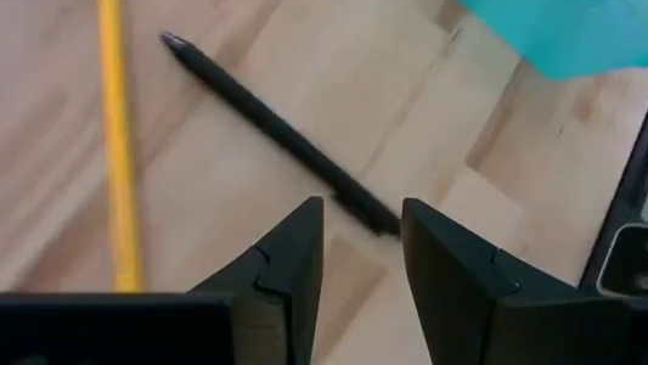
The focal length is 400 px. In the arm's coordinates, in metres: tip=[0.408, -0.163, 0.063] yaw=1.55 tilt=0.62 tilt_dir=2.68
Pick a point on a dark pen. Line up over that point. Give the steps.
Dark pen: pixel (270, 127)
Going straight down, the gripper lands at: (308, 223)
Gap right in the image ≈ -0.020 m
Gap up in the image ≈ 0.042 m
Image right, in the arm's axes = (cos(yaw), sin(yaw)) = (cos(1.55), sin(1.55)) = (0.021, 1.000)
Image up, in the arm's axes = (-sin(yaw), cos(yaw)) = (-1.000, 0.021)
Move = gap right * image right + gap up * image up = -0.020 * (0.021, 1.000) + 0.042 * (-1.000, 0.021) = (-0.042, -0.019) m
Target = tip + move = (0.408, -0.163) + (-0.042, -0.019) = (0.366, -0.182) m
Distance to move = sqrt((-0.042)^2 + (-0.019)^2) = 0.046 m
Lined up before moving (within 0.02 m)? 0.046 >= 0.02, so no
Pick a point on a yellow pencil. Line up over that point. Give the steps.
Yellow pencil: pixel (116, 135)
Going straight down, the gripper lands at: (308, 223)
Gap right in the image ≈ -0.082 m
Gap up in the image ≈ 0.034 m
Image right, in the arm's axes = (cos(yaw), sin(yaw)) = (cos(1.55), sin(1.55)) = (0.021, 1.000)
Image up, in the arm's axes = (-sin(yaw), cos(yaw)) = (-1.000, 0.021)
Move = gap right * image right + gap up * image up = -0.082 * (0.021, 1.000) + 0.034 * (-1.000, 0.021) = (-0.036, -0.081) m
Target = tip + move = (0.408, -0.163) + (-0.036, -0.081) = (0.372, -0.244) m
Distance to move = sqrt((-0.036)^2 + (-0.081)^2) = 0.089 m
Lined up before moving (within 0.02 m)? 0.089 >= 0.02, so no
